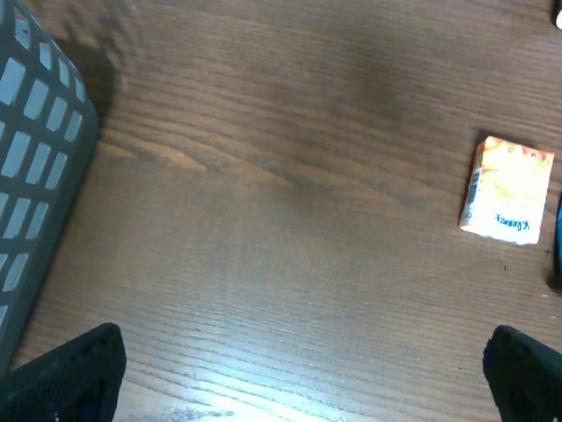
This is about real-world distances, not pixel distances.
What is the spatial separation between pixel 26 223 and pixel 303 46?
259mm

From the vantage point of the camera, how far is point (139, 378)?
30.8 cm

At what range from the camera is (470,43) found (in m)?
0.333

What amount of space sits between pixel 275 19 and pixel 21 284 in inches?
11.75

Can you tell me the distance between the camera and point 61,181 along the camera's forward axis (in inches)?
11.41

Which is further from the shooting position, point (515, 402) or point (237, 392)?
point (237, 392)

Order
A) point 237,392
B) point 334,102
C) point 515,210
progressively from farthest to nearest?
point 334,102, point 237,392, point 515,210

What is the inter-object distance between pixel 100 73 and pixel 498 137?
356 millimetres

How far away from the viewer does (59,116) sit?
26.1cm

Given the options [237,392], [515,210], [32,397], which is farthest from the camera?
[237,392]

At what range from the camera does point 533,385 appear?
0.074 m

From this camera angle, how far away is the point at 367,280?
1.010 ft

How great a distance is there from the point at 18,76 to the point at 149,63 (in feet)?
0.481

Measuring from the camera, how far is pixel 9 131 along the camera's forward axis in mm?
220

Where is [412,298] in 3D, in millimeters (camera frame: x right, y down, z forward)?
(108, 71, 303)

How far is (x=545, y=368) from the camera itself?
0.070 metres

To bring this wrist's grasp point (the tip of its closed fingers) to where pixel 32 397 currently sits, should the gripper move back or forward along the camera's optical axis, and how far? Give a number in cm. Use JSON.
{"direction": "back", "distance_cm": 2.5}

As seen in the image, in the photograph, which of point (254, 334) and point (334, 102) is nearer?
point (254, 334)

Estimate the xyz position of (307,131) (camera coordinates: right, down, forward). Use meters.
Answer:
(0.023, -0.068, 0.329)

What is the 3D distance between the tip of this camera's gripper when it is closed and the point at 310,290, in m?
0.217

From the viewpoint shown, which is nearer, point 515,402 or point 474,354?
point 515,402

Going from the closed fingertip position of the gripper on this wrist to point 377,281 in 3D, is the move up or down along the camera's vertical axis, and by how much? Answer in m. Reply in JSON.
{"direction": "down", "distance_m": 0.024}

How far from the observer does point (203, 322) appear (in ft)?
1.020

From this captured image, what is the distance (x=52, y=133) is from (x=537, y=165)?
0.353 metres

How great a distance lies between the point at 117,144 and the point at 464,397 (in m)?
0.355

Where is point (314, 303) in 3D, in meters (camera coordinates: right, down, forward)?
(0.028, 0.075, 0.308)

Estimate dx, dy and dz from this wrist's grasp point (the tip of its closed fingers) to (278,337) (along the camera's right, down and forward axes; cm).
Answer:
(-0.7, 6.7, 21.1)
